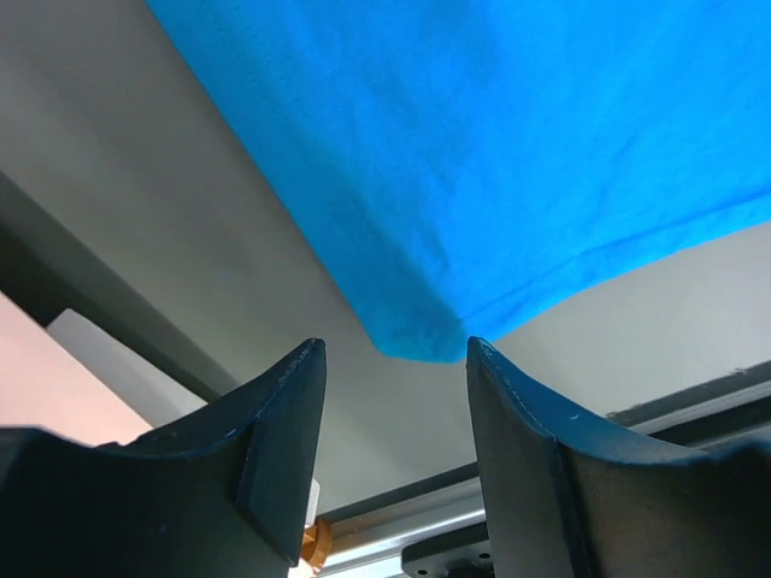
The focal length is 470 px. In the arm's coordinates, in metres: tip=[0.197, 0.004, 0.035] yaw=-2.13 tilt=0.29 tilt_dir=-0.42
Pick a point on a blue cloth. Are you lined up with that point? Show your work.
Blue cloth: at (480, 159)
Going straight down, the gripper lands at: (397, 310)
Error right in the image ≈ 0.024 m
Error up in the image ≈ 0.054 m
Image right, in the arm's axes = (cos(yaw), sin(yaw)) = (cos(-2.13), sin(-2.13)) = (-0.531, -0.848)
Image up, in the arm's axes = (-sin(yaw), cos(yaw)) = (0.848, -0.531)
Move = error right × image right + error up × image up = 0.024 × (-0.531, -0.848) + 0.054 × (0.848, -0.531) = (0.033, -0.049) m
Target = tip + move = (0.197, 0.004) + (0.033, -0.049) = (0.230, -0.045) m
Distance to move = √(0.033² + (-0.049)²) = 0.059 m
Lined up (within 0.02 m)? 0.059 ≥ 0.02, so no
